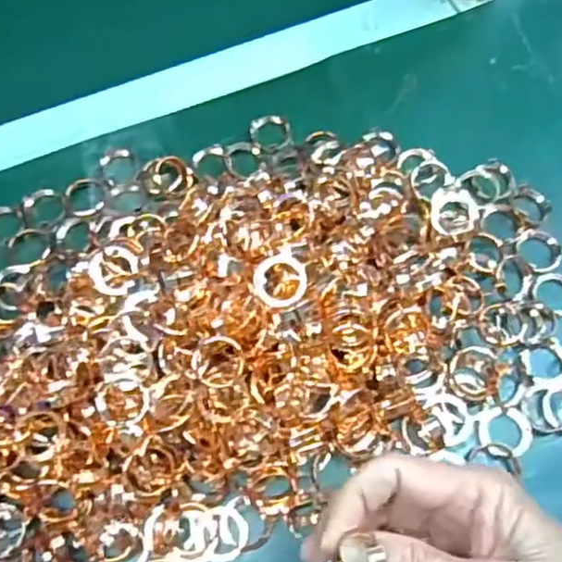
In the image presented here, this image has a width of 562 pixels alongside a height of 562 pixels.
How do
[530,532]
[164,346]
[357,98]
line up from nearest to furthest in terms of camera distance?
1. [530,532]
2. [164,346]
3. [357,98]

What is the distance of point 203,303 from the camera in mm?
352

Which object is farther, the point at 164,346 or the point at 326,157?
the point at 326,157

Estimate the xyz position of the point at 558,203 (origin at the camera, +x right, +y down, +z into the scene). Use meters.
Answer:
(0.183, -0.051, 0.425)

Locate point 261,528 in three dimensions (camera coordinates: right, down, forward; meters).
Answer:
(-0.011, 0.135, 0.352)

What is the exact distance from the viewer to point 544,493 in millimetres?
358

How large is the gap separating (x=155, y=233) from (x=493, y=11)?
0.302 meters

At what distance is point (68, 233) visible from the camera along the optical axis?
1.368ft

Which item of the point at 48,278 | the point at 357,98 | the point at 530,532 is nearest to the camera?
the point at 530,532

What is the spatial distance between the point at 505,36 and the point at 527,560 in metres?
0.366

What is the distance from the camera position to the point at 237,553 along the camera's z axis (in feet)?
1.134

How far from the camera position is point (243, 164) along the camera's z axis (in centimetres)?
43.5

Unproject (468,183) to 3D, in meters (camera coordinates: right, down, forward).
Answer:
(0.123, -0.064, 0.423)

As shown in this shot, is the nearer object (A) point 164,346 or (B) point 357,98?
(A) point 164,346

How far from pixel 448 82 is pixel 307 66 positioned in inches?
4.00

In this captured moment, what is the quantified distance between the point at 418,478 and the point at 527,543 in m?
0.048

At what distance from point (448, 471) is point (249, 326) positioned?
0.128 m

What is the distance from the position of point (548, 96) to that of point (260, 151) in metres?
0.203

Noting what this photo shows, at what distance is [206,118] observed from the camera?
1.507ft

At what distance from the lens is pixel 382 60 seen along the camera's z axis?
0.466m

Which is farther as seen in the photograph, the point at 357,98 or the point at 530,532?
the point at 357,98

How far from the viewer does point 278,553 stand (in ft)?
1.142

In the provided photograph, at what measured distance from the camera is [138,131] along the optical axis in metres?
0.451
